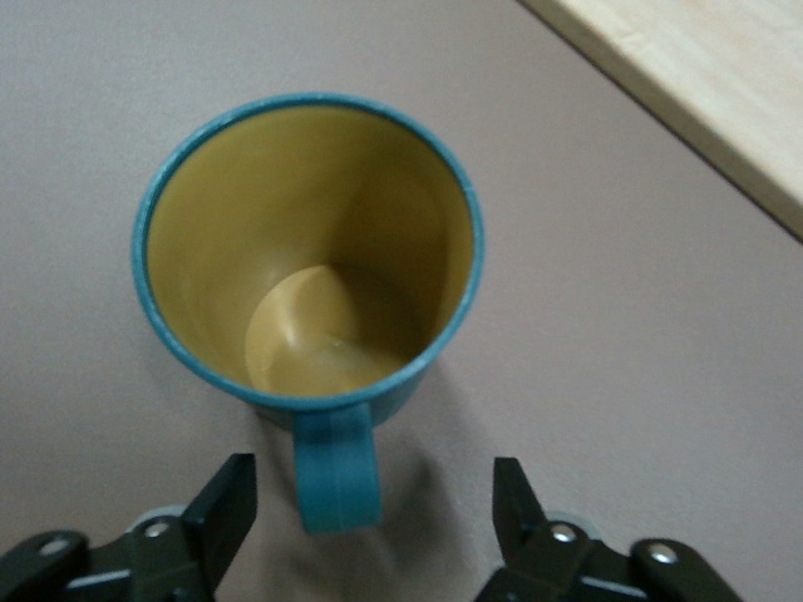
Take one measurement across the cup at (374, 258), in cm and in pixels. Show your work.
Actual size ≈ 7.5 cm
Edges: (212, 384), (469, 186)
Size in pixels = sqrt((469 - 212)^2 + (384 - 186)^2) = 324 px
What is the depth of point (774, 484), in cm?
19.7
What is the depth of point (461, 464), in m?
0.19
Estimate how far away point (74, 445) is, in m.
0.18
